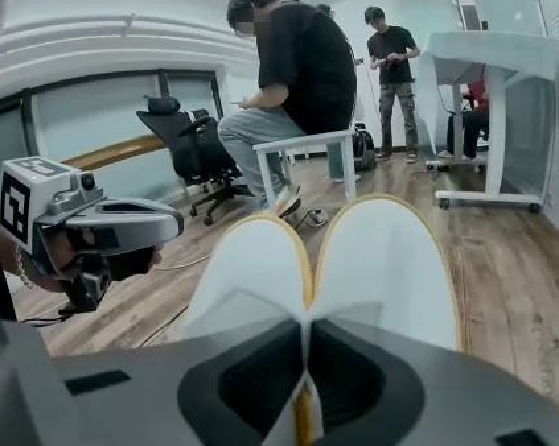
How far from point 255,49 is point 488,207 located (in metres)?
3.572

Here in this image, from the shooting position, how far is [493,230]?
528 mm

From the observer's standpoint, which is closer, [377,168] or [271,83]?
[271,83]

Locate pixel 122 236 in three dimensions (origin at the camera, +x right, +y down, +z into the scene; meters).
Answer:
(-0.130, 0.012, 0.146)

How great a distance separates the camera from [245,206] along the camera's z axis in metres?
1.491

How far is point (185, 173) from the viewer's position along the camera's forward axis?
4.351ft

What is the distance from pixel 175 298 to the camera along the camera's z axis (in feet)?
2.192

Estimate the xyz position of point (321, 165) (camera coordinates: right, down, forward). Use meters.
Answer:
(0.543, -0.754, 2.500)

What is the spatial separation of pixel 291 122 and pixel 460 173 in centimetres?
149.9

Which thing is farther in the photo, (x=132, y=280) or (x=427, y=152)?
(x=427, y=152)

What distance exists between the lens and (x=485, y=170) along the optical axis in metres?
1.126

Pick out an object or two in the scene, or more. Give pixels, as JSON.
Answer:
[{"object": "white desk", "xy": [492, 63]}]

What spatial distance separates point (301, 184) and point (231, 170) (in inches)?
26.15

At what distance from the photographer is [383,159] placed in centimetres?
209.5

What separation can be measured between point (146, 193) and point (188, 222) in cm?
140.8

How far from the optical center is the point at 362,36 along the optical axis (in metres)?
1.956

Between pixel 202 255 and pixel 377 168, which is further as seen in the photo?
pixel 377 168

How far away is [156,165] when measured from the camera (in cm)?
241.4
